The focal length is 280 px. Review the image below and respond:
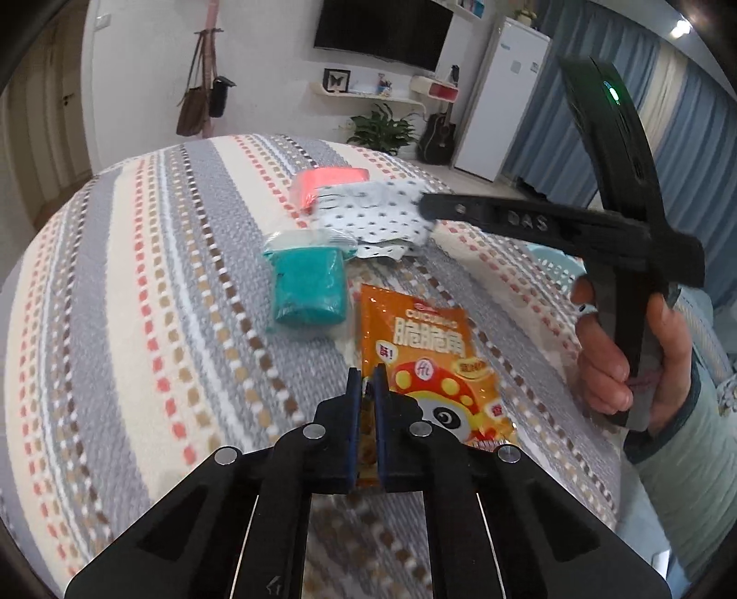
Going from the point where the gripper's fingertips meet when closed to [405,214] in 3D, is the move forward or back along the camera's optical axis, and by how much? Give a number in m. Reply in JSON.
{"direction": "forward", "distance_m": 0.048}

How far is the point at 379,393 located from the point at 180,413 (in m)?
0.092

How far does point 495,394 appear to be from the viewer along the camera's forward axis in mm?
129

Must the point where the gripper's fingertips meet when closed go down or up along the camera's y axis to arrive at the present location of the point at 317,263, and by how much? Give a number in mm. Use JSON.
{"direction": "up", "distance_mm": 56}

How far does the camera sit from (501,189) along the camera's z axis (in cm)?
243.1

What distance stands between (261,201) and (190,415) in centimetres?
16.4

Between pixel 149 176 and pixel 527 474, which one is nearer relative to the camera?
pixel 527 474

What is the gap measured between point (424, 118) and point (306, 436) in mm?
2629

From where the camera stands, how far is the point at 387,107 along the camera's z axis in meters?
1.741

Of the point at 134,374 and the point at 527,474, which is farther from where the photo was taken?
the point at 134,374

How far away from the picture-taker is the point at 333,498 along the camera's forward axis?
0.315 ft

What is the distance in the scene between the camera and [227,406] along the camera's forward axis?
110 mm

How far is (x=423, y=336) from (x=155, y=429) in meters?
0.141

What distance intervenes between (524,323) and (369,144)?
76.17 inches

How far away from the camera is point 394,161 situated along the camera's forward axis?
0.946ft

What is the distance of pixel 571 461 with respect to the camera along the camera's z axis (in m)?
0.122

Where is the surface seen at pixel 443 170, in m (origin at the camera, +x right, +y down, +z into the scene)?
(0.689, -1.250, 2.368)

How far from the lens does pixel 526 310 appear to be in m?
0.195

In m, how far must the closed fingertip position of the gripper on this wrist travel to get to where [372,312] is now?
0.034

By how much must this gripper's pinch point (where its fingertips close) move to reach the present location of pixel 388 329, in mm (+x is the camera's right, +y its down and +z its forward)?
(9, -23, 9)

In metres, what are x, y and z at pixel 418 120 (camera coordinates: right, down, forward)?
(0.412, -1.576, 2.027)

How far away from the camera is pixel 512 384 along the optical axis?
152 millimetres

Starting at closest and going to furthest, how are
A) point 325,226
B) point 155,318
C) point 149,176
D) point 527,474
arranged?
point 527,474 → point 155,318 → point 325,226 → point 149,176

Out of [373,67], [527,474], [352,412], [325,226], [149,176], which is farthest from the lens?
[373,67]

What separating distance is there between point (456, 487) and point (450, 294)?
144mm

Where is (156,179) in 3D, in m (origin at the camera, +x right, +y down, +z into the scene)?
(-0.201, -0.119, 0.191)

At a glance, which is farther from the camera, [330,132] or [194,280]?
[330,132]
